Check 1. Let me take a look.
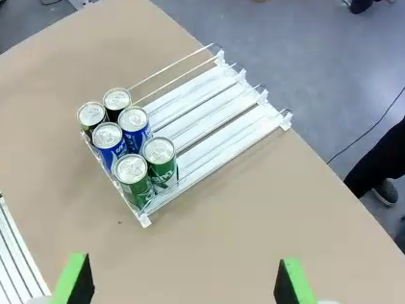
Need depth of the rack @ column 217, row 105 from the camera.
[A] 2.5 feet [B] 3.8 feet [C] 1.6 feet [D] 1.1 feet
[A]

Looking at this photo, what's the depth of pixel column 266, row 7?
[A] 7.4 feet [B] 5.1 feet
[A]

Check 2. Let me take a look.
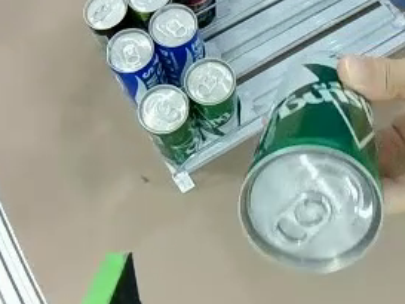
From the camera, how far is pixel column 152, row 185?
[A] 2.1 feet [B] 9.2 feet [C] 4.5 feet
[A]

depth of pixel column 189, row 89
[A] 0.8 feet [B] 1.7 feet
[B]

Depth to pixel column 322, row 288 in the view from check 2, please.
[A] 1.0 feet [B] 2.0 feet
[B]

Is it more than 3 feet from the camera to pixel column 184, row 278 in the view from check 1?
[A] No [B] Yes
[A]

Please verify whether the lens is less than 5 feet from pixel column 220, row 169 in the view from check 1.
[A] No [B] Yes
[B]

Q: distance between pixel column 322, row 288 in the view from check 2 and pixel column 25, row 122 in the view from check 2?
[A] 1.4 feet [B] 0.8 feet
[A]

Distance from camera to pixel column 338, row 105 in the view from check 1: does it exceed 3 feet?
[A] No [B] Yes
[B]

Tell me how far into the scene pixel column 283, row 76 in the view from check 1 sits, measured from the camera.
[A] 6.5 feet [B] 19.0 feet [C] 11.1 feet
[A]

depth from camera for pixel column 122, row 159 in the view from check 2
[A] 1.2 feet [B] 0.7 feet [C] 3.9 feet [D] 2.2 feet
[D]

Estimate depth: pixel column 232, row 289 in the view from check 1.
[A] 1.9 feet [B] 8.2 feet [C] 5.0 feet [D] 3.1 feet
[A]

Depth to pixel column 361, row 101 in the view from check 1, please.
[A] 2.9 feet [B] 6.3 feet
[B]

